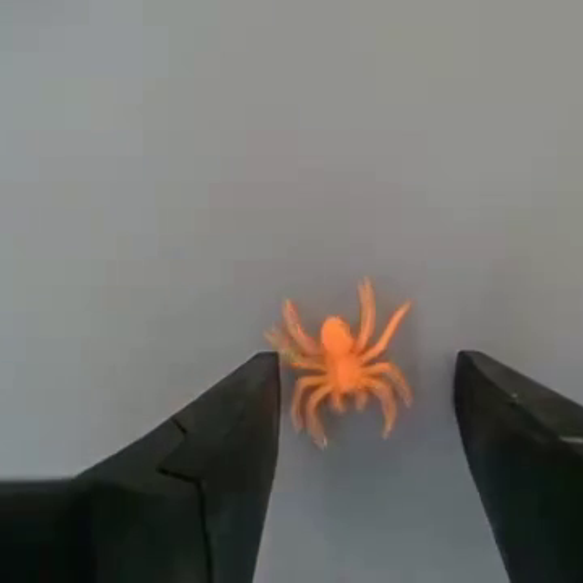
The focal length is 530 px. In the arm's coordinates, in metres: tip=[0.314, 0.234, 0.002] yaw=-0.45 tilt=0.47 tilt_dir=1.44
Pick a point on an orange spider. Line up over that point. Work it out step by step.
Orange spider: pixel (336, 357)
Where the gripper would land: (374, 380)
Error right in the image: about -0.008 m
Error up in the image: about 0.005 m
Image right, in the arm's axes = (cos(yaw), sin(yaw)) = (cos(-0.45), sin(-0.45)) = (0.900, -0.435)
Image up, in the arm's axes = (-sin(yaw), cos(yaw)) = (0.435, 0.900)
Move = error right * image right + error up * image up = -0.008 * (0.900, -0.435) + 0.005 * (0.435, 0.900) = (-0.005, 0.008) m
New position = tip + move = (0.314, 0.234) + (-0.005, 0.008) = (0.309, 0.242) m
Distance to move = sqrt((-0.005)^2 + 0.008^2) = 0.009 m
Lined up to begin with (within 0.02 m)? 0.009 < 0.02, so yes
